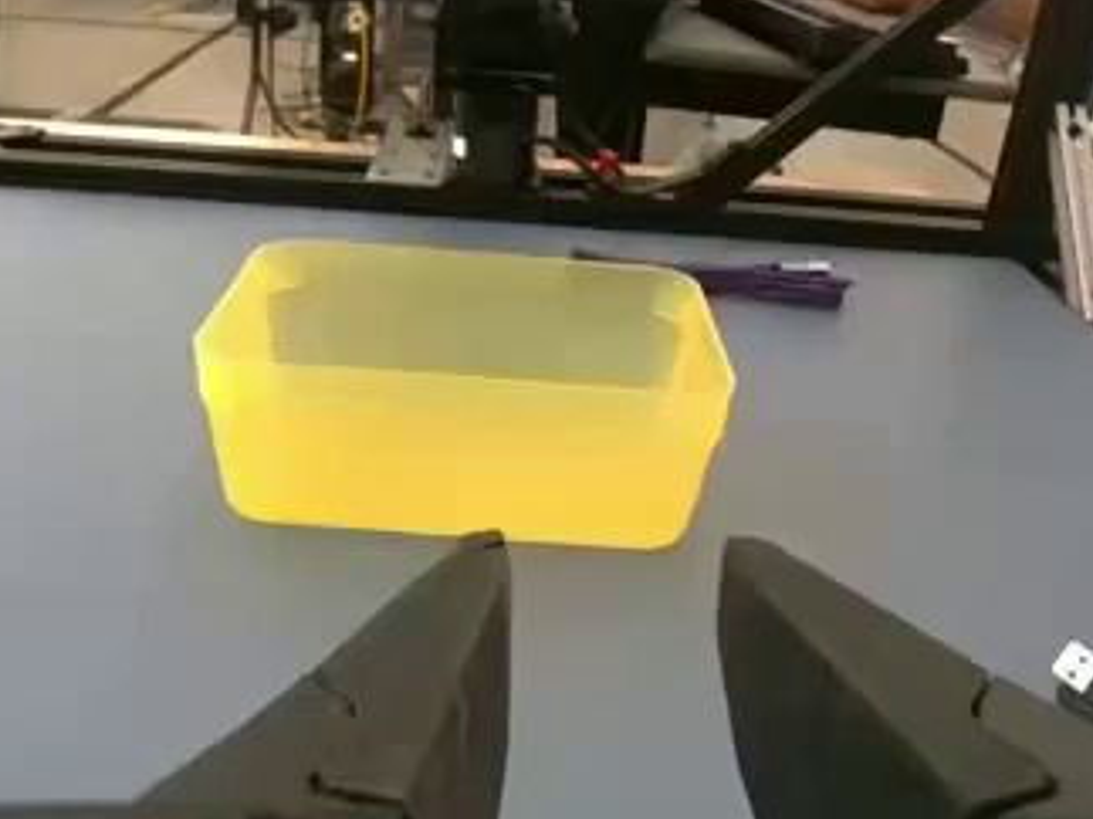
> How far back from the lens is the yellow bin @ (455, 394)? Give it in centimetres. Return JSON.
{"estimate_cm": 38.3}
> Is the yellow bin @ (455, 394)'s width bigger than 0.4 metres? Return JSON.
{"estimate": false}
